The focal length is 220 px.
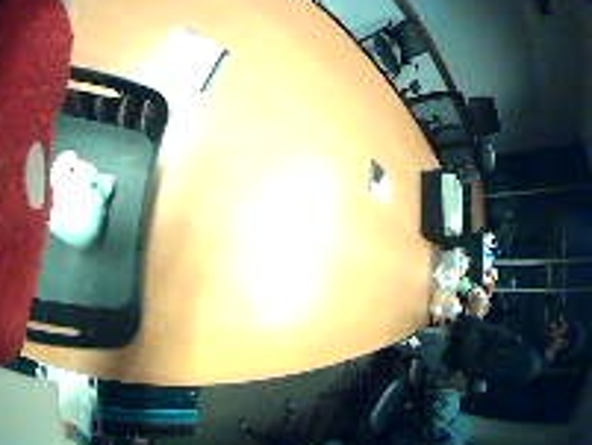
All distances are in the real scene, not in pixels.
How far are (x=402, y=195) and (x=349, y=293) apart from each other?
0.606 metres

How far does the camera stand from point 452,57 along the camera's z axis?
2.044 m

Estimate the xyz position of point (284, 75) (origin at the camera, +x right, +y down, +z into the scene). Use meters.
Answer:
(-0.033, -0.446, 0.588)

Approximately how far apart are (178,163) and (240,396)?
59.50 inches

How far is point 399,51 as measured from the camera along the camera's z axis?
2.143 meters

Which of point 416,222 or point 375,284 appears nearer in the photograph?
point 375,284

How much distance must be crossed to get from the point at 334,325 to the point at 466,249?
150.4cm

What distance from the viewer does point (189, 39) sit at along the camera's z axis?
1.323 ft

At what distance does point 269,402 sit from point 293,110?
5.963ft

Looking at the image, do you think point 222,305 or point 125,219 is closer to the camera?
point 125,219

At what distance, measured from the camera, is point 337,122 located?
0.733 m

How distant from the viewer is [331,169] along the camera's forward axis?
69.2 cm

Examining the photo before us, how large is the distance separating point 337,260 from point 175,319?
48.7cm

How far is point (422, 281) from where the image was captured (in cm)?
121.3

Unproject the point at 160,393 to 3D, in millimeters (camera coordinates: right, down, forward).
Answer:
(-310, 397, 368)

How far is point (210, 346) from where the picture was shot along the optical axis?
16.29 inches

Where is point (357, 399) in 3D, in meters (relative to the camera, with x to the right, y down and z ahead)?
(0.725, 2.020, 2.037)

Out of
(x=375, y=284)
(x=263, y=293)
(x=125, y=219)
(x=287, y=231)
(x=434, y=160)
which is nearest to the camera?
(x=125, y=219)

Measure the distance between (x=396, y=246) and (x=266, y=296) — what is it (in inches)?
27.79

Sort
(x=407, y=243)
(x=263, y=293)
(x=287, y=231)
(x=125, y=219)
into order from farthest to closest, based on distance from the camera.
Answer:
(x=407, y=243)
(x=287, y=231)
(x=263, y=293)
(x=125, y=219)

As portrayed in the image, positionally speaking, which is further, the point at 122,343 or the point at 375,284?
the point at 375,284

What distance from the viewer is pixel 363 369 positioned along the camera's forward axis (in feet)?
6.888

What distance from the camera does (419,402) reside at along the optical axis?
5.266 feet
